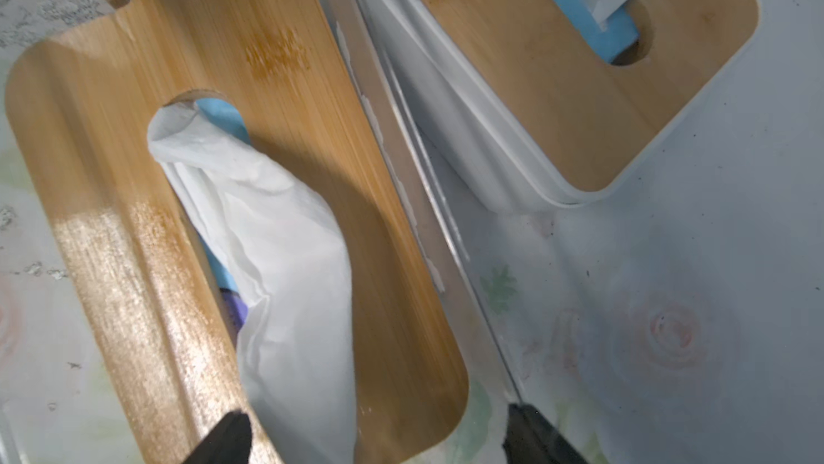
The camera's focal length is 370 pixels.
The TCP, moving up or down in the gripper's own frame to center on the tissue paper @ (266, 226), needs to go 3.2 centimetres up.
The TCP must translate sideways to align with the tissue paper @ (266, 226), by 3.3 centimetres to the left.
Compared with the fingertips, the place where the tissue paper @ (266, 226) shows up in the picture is higher.
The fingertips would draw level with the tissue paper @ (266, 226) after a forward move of 3.8 centimetres.
